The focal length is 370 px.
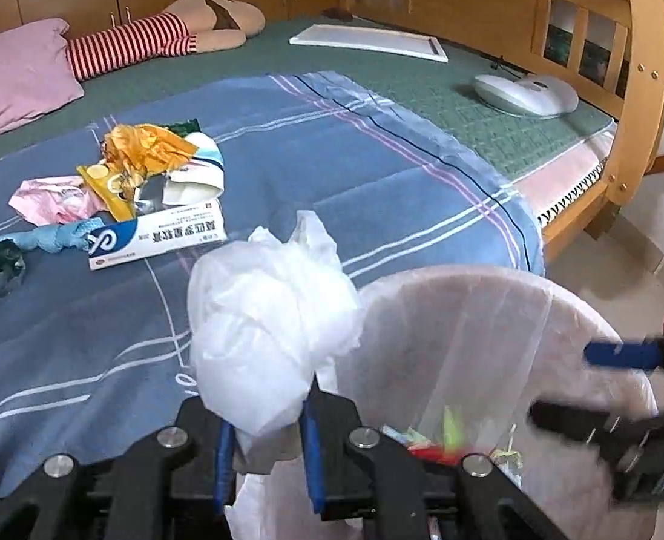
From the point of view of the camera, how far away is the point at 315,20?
140.1cm

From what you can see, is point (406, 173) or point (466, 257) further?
point (406, 173)

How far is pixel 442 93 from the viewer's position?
728 millimetres

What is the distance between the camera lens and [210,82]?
2.335 feet

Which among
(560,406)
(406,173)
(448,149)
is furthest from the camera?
(448,149)

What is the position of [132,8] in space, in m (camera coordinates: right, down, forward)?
(-0.708, -1.024, 1.012)

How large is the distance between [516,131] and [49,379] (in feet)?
2.58

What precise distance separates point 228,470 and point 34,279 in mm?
350

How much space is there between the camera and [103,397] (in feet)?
0.70

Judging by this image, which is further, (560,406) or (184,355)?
(184,355)

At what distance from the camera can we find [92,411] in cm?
20.4

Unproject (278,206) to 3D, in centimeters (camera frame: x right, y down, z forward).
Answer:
(-5.6, -6.7, 38.5)

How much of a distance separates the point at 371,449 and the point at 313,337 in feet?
0.11

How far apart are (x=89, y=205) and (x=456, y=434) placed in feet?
1.50

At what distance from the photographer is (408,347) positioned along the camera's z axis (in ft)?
0.95

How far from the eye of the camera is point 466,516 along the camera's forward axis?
2.24 inches

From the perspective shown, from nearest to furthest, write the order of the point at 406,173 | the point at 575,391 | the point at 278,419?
the point at 278,419
the point at 575,391
the point at 406,173

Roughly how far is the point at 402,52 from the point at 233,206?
0.91 meters

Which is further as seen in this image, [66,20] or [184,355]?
[66,20]

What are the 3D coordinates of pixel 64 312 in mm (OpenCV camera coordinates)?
(-230, 37, 261)

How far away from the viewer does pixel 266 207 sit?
15.04 inches

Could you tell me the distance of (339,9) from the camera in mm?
1486

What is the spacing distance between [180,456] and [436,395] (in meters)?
0.29
